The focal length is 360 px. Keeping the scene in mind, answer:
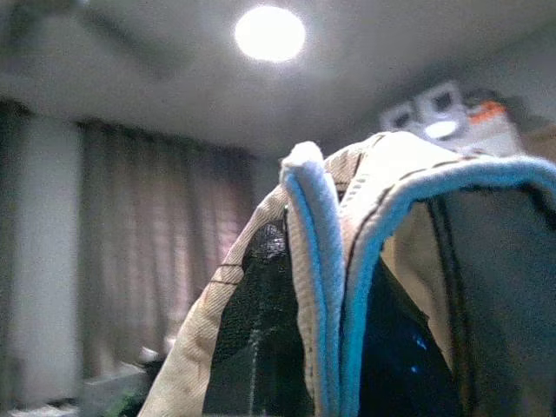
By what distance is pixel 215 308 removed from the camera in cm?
10.0

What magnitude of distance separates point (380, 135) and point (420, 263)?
33mm

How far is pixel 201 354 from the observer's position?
0.326ft

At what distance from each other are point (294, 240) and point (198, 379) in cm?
6.2

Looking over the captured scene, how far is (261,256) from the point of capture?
0.221 ft

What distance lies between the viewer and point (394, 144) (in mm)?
79

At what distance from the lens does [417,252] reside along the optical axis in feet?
0.284

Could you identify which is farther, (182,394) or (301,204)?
(182,394)

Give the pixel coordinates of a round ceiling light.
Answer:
[268, 33]

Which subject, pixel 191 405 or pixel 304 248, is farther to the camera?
pixel 191 405

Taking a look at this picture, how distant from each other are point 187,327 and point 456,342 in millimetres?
74

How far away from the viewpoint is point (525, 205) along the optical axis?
0.211ft

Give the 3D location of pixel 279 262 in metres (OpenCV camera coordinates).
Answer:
(0.000, 0.010, 0.064)

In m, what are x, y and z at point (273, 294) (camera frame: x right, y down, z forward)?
(-0.001, 0.015, 0.062)

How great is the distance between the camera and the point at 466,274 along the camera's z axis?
0.080 meters

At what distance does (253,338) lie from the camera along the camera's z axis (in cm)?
5.9
